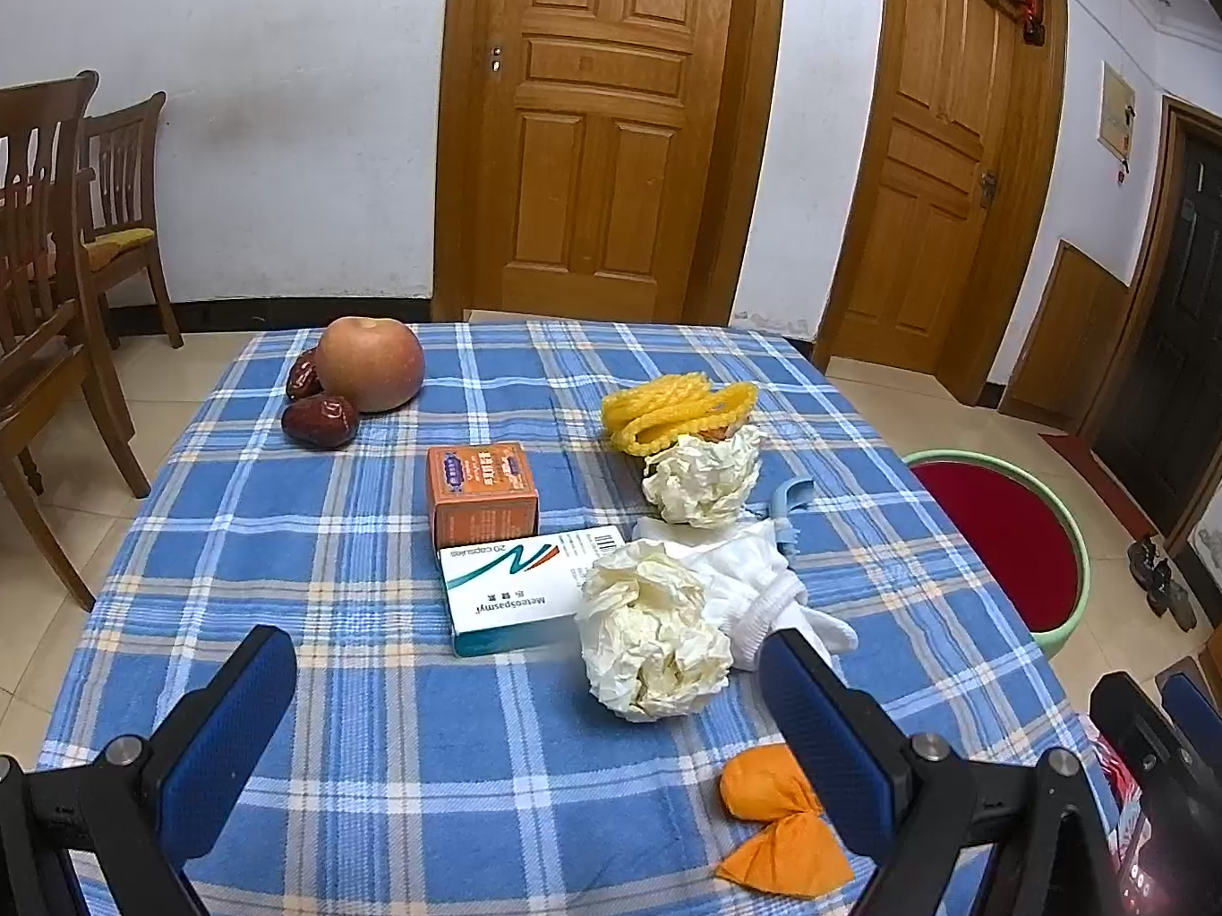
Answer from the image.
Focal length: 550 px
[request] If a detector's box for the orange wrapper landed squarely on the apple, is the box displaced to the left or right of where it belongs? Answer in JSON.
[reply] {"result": "left"}
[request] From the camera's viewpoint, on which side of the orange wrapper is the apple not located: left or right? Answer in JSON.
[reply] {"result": "right"}
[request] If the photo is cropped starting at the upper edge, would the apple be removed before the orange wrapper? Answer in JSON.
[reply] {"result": "yes"}
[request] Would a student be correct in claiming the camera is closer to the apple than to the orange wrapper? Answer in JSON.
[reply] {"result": "no"}
